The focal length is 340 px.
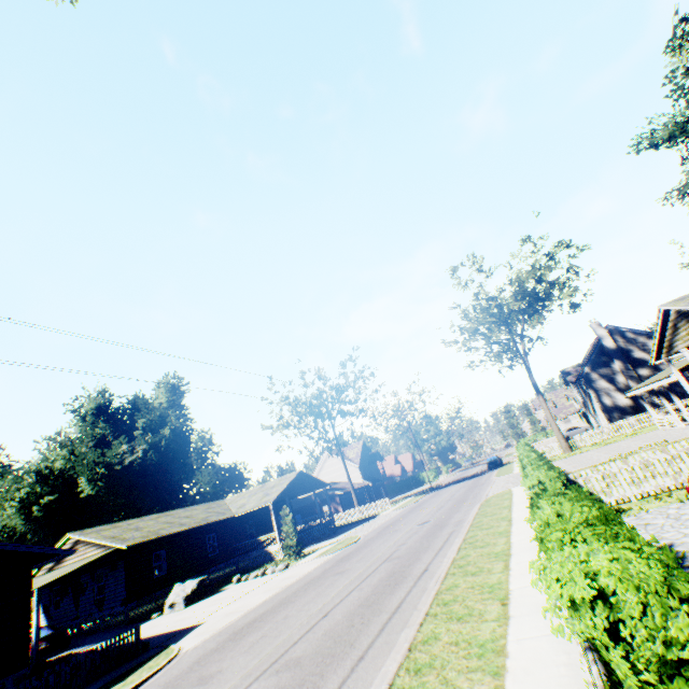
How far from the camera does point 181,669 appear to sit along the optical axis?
33.9 feet

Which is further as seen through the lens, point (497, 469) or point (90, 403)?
point (90, 403)

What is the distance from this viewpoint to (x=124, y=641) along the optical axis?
42.8 ft

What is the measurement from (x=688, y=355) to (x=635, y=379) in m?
24.3

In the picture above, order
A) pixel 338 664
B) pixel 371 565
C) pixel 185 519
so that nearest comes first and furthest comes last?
1. pixel 338 664
2. pixel 371 565
3. pixel 185 519

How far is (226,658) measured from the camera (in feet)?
32.5

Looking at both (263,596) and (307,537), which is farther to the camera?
(307,537)

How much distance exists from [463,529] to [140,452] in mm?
40915

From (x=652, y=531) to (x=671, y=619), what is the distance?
805 centimetres

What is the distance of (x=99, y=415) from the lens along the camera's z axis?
4675cm

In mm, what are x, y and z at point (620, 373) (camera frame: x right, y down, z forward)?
(31837, 3289, 39719)

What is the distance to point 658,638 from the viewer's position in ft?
8.73

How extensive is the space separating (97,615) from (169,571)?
452 centimetres

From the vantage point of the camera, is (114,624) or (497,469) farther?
(497,469)

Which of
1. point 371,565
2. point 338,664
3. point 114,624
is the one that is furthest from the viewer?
point 114,624

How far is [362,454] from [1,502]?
50393 mm

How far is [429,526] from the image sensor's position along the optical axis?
64.9 feet

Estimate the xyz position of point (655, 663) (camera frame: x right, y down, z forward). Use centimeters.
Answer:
(248, 255, 275)

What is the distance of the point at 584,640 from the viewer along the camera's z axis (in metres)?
3.34

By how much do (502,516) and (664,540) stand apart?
840 centimetres

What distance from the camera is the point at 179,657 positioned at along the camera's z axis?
37.7ft

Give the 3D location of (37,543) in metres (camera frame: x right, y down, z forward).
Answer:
(-39.17, 25.31, 43.91)

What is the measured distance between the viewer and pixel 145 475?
43.4 m
